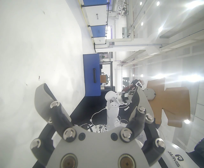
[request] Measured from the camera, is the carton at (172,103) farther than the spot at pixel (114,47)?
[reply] No.
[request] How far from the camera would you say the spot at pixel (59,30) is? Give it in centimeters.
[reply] 31.6
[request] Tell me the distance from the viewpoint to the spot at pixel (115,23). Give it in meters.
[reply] 5.779
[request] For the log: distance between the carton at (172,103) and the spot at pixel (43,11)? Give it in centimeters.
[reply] 53.6
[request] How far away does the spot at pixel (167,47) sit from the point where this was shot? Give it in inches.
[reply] 181.5
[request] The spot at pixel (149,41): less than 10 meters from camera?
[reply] Yes.
